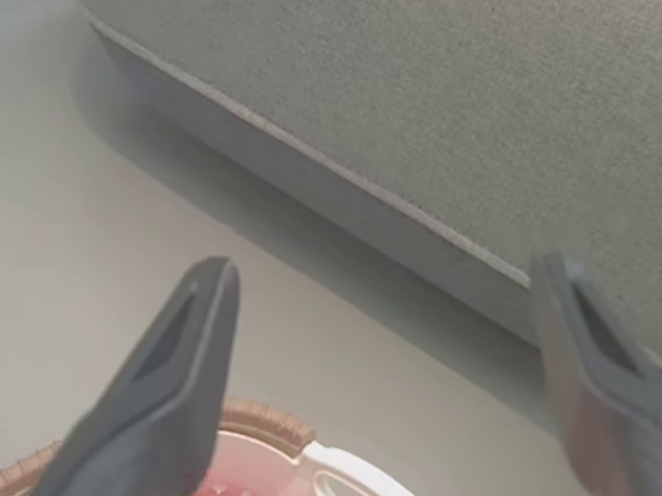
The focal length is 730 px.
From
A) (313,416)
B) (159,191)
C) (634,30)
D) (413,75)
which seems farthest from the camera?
(159,191)

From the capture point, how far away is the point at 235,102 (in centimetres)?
47.4

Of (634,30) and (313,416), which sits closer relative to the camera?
(634,30)

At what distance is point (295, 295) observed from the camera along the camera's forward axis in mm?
544

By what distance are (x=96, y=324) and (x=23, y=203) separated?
122 mm

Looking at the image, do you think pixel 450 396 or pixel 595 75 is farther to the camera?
pixel 450 396

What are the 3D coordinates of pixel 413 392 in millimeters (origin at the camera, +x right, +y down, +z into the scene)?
(58, 100, 508)

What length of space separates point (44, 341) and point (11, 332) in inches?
0.82

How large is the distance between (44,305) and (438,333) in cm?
27.4

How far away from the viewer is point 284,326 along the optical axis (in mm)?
525

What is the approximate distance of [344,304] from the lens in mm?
547

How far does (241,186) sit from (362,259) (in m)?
0.117

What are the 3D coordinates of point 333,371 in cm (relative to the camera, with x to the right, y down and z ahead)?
(0.3, 8.4, 50.8)

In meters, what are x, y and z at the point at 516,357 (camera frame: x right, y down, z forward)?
(0.140, 0.082, 0.540)

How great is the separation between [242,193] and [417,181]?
21.2 cm

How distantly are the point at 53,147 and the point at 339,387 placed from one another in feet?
0.988

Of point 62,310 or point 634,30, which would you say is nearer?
point 634,30

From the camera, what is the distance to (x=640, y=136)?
0.333 meters

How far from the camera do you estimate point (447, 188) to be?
0.415 m

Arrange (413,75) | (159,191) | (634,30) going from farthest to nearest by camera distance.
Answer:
(159,191), (413,75), (634,30)

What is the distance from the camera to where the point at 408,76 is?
386 millimetres

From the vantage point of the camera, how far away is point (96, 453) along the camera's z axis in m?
0.077

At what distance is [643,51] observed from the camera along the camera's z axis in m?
0.314
